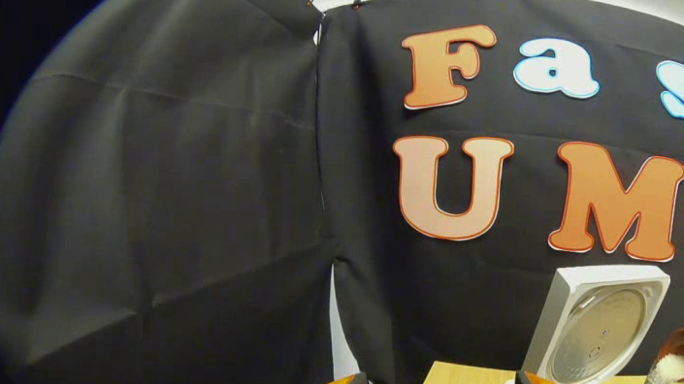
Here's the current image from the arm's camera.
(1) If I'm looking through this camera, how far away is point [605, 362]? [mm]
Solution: 275
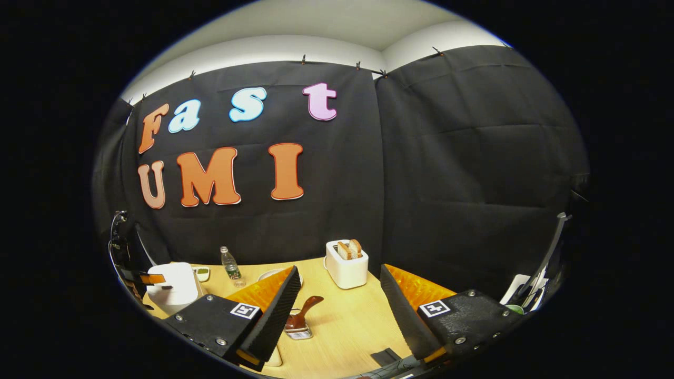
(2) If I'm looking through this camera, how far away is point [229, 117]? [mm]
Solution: 632
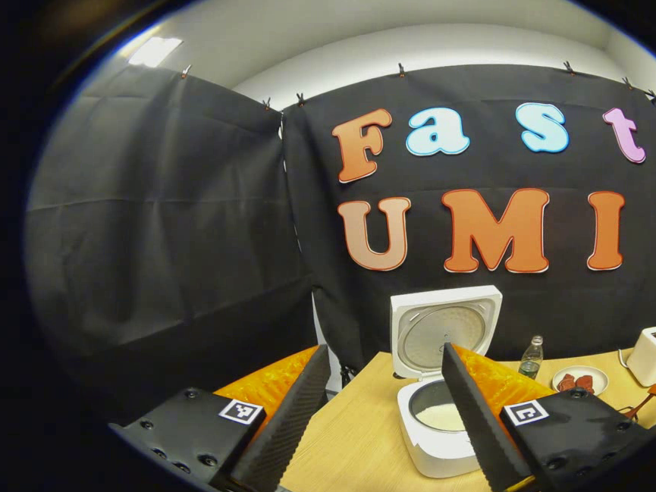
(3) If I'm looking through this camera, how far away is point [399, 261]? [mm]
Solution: 882
